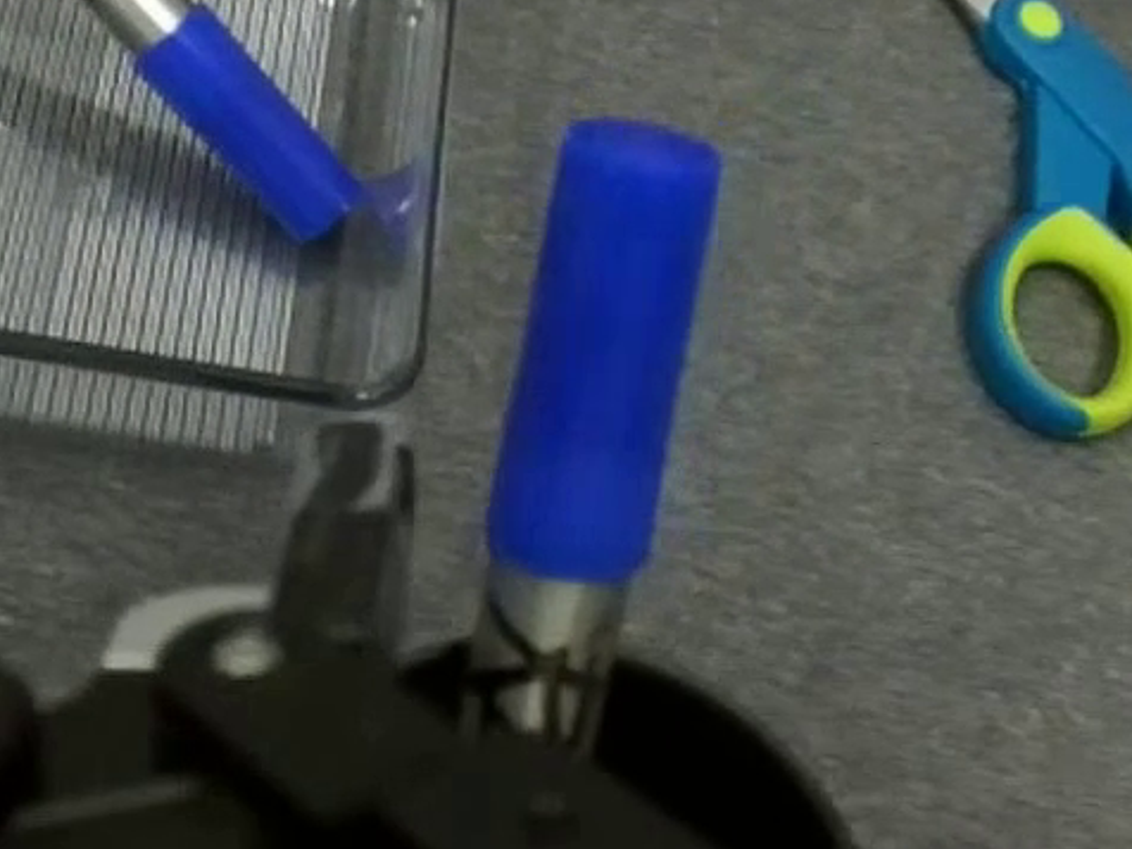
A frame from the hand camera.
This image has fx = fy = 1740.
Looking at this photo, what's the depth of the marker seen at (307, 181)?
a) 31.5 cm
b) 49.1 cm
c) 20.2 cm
a) 31.5 cm
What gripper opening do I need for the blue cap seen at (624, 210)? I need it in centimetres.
1.5 cm
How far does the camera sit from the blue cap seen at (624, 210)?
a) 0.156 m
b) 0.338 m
a) 0.156 m
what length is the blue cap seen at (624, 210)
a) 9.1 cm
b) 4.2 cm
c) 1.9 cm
b) 4.2 cm
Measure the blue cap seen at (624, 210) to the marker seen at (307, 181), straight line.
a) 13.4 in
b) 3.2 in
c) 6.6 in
c) 6.6 in
